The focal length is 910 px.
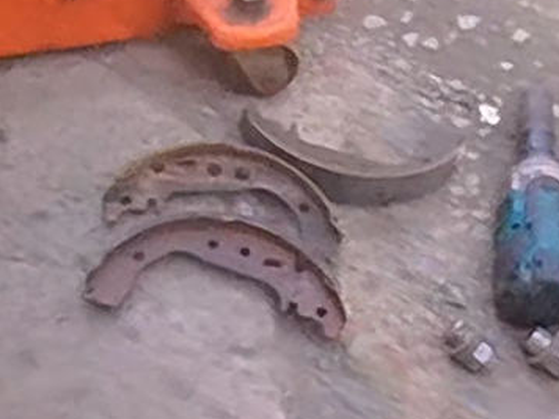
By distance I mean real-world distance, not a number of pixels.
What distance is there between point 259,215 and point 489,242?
176mm

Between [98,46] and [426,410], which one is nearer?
[426,410]

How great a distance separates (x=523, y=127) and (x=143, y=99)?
30.6 centimetres

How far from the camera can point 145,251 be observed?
2.063ft

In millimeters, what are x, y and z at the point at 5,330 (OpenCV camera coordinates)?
(-186, 82, 606)

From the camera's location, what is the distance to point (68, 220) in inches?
25.96

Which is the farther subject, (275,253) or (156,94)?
(156,94)

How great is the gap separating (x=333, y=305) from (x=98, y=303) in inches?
6.33

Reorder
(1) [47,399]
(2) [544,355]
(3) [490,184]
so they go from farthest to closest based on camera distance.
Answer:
1. (3) [490,184]
2. (2) [544,355]
3. (1) [47,399]

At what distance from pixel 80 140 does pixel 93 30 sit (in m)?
0.090

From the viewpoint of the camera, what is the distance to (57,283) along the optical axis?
628mm

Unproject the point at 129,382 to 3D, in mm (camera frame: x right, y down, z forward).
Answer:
(-99, 113, 592)

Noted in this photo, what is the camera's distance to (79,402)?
0.580m

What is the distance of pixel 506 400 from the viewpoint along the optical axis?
622 mm

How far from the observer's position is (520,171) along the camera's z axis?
678 millimetres

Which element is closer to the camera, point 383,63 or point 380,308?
point 380,308

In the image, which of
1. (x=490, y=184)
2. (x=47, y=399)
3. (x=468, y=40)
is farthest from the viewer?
(x=468, y=40)

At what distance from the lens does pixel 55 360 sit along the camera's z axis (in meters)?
0.596

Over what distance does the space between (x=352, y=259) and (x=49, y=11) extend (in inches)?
11.89

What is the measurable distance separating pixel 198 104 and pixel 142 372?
0.789 ft

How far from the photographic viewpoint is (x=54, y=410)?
0.577m

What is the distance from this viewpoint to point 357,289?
25.81 inches

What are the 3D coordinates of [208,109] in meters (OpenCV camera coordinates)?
(-0.058, -0.082, 0.735)
